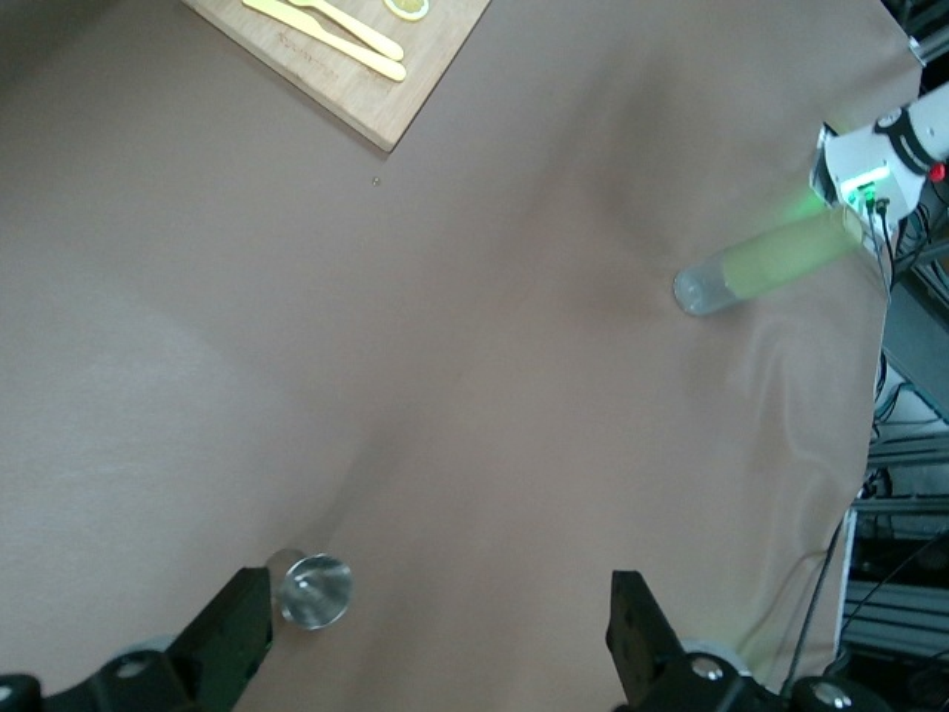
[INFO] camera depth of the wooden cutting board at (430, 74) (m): 0.661
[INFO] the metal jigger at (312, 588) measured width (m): 0.048
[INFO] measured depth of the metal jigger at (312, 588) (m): 0.391
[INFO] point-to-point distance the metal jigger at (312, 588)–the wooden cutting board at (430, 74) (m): 0.559
